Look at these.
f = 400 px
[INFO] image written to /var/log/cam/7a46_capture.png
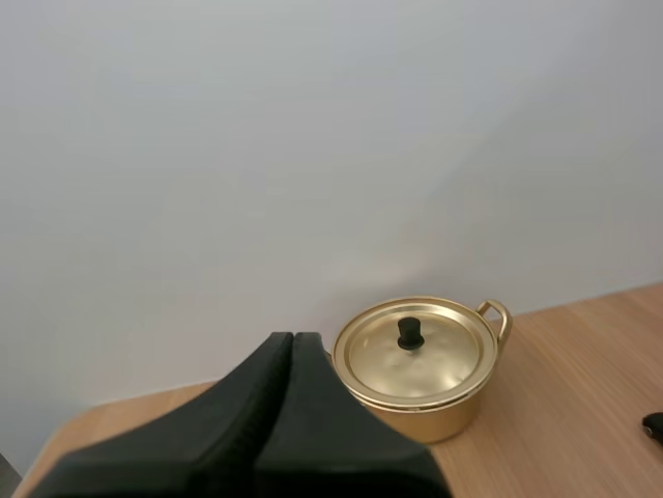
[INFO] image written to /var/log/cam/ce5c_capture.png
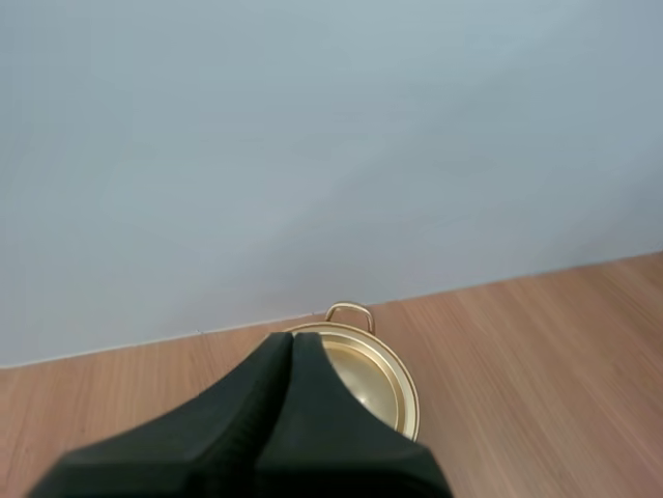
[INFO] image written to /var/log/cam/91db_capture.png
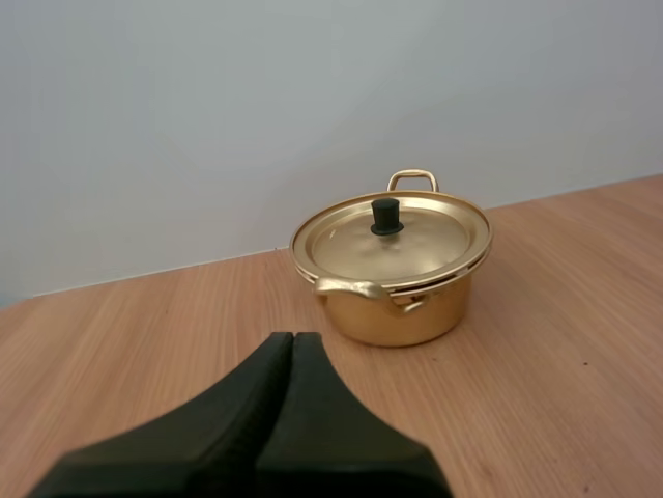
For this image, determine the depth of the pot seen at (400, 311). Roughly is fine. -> 28 centimeters
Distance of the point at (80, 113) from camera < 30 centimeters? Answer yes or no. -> no
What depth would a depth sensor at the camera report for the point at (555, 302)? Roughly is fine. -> 35 centimeters
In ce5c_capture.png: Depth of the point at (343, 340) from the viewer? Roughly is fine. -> 41 centimeters
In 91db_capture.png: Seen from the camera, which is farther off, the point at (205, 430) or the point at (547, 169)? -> the point at (547, 169)
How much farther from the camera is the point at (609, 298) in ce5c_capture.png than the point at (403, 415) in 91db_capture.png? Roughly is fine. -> 32 centimeters
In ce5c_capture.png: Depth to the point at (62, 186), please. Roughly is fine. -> 32 centimeters
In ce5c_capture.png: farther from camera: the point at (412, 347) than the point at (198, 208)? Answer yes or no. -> yes
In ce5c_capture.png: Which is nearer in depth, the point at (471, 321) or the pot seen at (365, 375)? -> the pot seen at (365, 375)
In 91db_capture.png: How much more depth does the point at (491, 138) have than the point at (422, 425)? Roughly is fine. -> 22 centimeters
